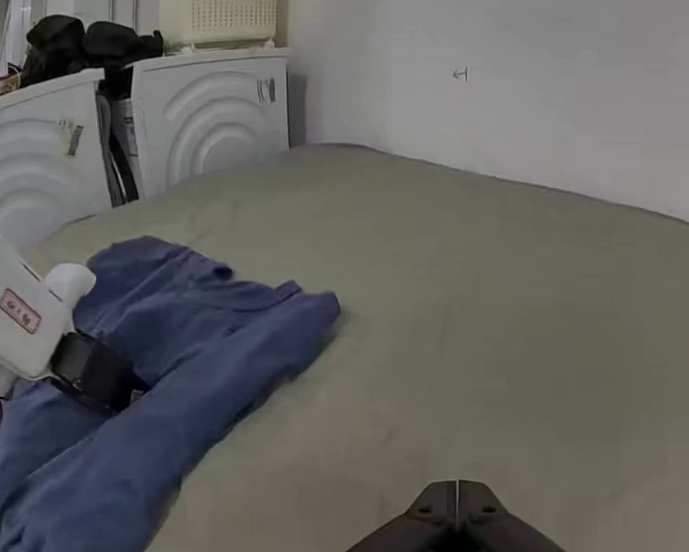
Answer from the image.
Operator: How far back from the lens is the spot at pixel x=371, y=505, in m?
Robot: 0.230 m
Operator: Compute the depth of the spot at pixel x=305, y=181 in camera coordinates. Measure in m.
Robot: 0.927 m
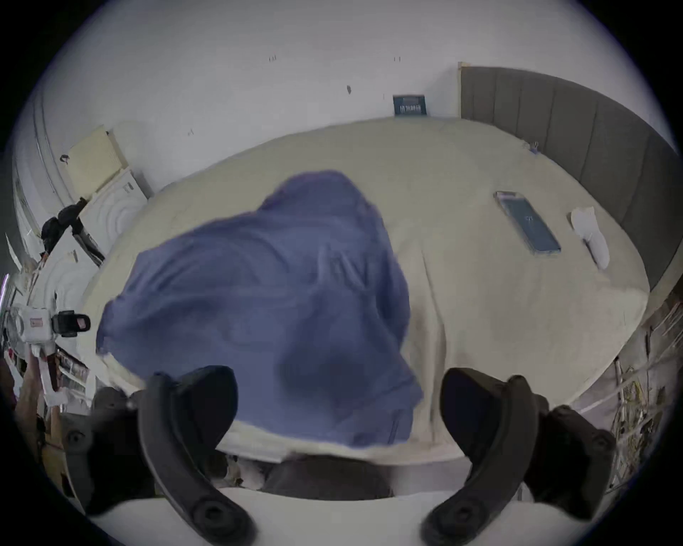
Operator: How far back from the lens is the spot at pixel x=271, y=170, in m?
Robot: 0.514 m
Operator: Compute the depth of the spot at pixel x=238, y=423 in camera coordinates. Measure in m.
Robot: 0.152 m
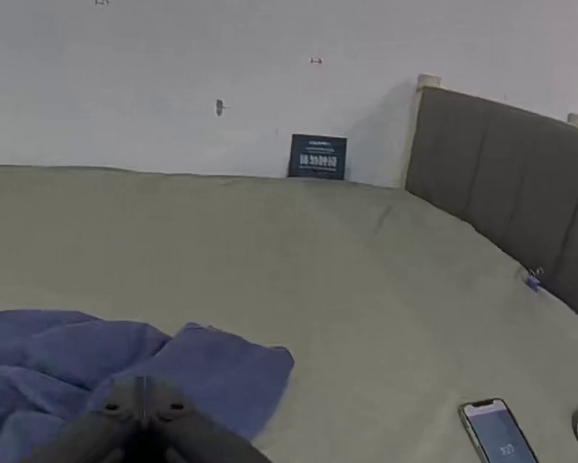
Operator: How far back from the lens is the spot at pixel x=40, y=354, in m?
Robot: 0.337 m
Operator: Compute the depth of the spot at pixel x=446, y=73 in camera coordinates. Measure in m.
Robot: 1.284 m
